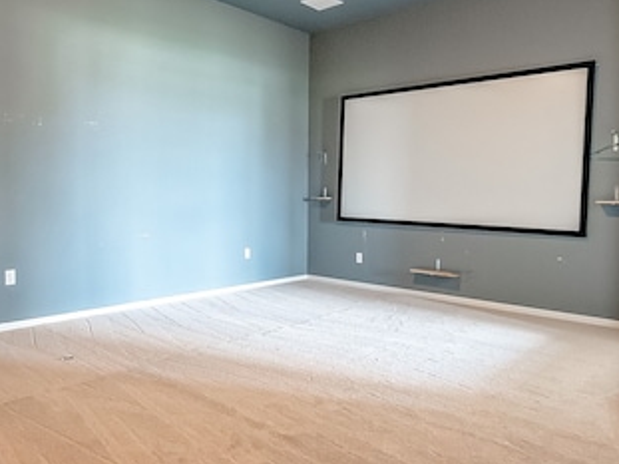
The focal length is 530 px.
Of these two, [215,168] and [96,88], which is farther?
[215,168]

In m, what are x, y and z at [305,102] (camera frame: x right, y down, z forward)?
(-0.08, -1.63, 6.51)

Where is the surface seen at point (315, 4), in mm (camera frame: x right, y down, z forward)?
(38, -2411, 5456)

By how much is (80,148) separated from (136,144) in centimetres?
55

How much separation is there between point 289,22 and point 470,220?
304 centimetres

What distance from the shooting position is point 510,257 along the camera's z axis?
5.10 meters

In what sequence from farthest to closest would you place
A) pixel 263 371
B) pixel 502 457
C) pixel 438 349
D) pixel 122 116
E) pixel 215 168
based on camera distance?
1. pixel 215 168
2. pixel 122 116
3. pixel 438 349
4. pixel 263 371
5. pixel 502 457

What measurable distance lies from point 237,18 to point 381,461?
479 cm

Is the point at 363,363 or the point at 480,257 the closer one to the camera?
the point at 363,363

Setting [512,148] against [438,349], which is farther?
[512,148]

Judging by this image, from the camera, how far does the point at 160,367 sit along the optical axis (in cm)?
323

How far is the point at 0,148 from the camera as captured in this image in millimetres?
3783

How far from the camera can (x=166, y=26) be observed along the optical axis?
4854 millimetres

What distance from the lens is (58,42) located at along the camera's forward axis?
405 cm

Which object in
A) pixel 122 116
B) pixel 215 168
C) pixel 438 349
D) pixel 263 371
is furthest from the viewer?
pixel 215 168

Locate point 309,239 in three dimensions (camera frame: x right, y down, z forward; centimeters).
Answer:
(-4, 8, 665)

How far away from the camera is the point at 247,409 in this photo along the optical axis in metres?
2.67

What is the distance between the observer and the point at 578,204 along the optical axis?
475 centimetres

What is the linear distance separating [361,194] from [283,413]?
3756 mm

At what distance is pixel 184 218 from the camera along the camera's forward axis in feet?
17.1

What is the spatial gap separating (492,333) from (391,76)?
2.93 meters

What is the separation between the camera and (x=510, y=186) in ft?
16.6

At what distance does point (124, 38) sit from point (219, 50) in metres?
1.16
